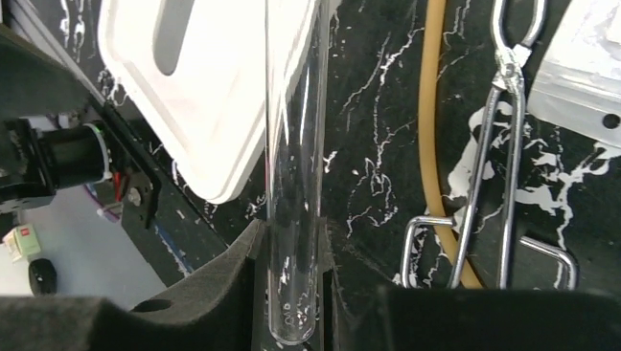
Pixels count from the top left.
- i need the depth for the white lid at x=186, y=59
A. 299 mm B. 171 mm
- A
- Give an estimate of the distance between the point at x=32, y=155 and the white lid at x=186, y=59.
A. 56 mm B. 84 mm C. 192 mm D. 127 mm
- C
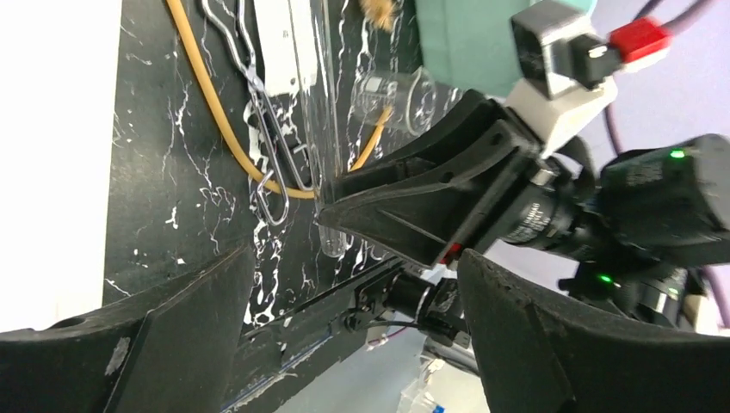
- i need the depth for the point at x=195, y=298
A. 58 mm B. 96 mm
- B
- Give an estimate of the distance between the point at x=491, y=348 and the point at x=364, y=16.
A. 1434 mm B. 337 mm C. 696 mm D. 164 mm
- B
